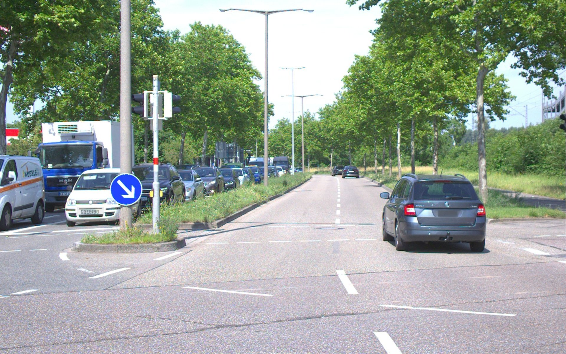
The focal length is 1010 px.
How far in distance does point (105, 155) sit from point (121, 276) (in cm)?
2257

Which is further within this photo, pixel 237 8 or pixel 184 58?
pixel 184 58

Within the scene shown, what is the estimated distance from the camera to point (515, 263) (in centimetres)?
1701

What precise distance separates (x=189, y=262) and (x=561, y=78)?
2072 cm

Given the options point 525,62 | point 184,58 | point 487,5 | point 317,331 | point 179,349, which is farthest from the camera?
point 184,58

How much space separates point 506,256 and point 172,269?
642cm

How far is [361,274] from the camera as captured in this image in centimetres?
1501

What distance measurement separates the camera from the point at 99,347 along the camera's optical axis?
8.84m

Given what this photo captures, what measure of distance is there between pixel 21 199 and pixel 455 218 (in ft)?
43.2

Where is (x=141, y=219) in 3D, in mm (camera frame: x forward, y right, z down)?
(28548, -3955, 1306)

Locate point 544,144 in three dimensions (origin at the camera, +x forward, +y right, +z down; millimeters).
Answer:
(79698, 20749, -2267)

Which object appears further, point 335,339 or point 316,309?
point 316,309

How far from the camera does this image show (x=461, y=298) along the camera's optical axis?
12.2 m

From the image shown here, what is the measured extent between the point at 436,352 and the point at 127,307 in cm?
422

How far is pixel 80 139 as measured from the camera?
37.9 meters

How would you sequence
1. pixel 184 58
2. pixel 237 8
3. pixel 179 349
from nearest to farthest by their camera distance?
pixel 179 349 → pixel 237 8 → pixel 184 58

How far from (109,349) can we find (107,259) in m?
8.35

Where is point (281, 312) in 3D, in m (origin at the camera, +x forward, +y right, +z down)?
(11.04, 0.00, 1.51)

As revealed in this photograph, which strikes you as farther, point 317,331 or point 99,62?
point 99,62

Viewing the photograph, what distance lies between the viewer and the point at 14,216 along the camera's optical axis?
1020 inches

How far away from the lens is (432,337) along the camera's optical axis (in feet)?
30.4

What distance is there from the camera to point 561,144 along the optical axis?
73600 mm

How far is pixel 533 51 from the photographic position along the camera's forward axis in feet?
111
